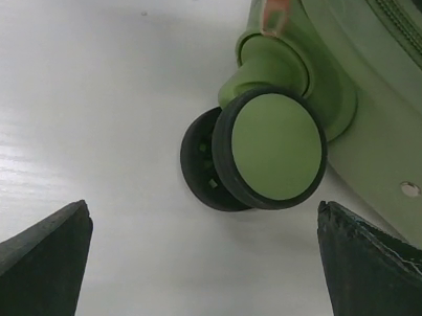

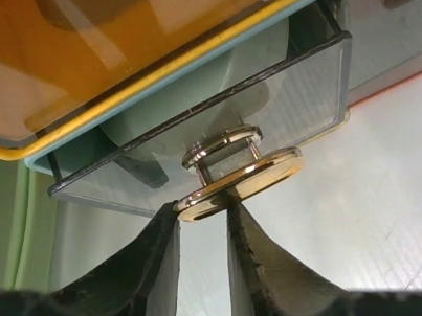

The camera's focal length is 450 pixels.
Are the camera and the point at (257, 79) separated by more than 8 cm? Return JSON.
{"result": true}
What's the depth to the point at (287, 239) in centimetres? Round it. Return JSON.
{"result_cm": 24}
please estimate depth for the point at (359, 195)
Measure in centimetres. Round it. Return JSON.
{"result_cm": 23}
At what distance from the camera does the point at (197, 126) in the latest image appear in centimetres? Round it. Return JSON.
{"result_cm": 12}
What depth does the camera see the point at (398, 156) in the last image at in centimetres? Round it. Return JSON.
{"result_cm": 23}
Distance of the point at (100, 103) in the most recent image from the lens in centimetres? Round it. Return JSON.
{"result_cm": 10}
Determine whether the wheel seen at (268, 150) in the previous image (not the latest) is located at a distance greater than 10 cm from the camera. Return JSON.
{"result": true}
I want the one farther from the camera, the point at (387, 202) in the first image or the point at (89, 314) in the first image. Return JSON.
{"result": "point at (387, 202) in the first image"}
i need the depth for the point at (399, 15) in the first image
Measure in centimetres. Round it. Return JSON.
{"result_cm": 15}
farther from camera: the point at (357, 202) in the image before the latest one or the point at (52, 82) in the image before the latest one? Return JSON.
{"result": "point at (357, 202) in the image before the latest one"}
